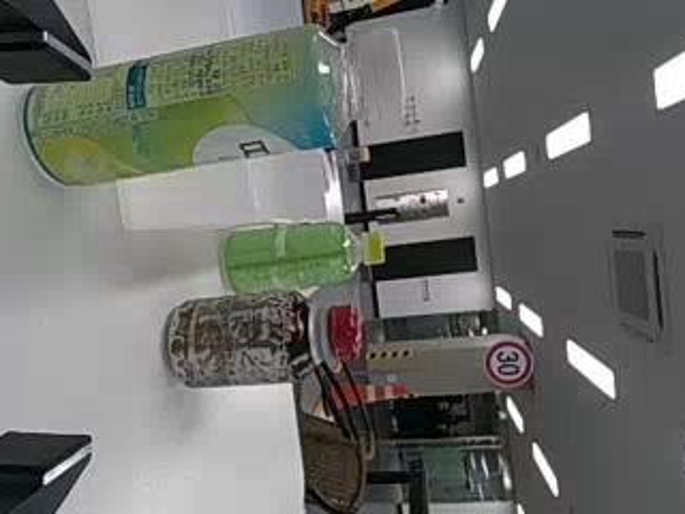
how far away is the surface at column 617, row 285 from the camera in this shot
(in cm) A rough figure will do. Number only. 408
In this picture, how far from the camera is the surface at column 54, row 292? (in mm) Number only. 413
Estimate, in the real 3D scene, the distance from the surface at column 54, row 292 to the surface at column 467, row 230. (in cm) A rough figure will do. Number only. 1085
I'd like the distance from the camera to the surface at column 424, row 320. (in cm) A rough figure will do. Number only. 1105
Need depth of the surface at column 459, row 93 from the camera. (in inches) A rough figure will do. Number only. 420
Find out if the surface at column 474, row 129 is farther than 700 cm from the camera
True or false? True.
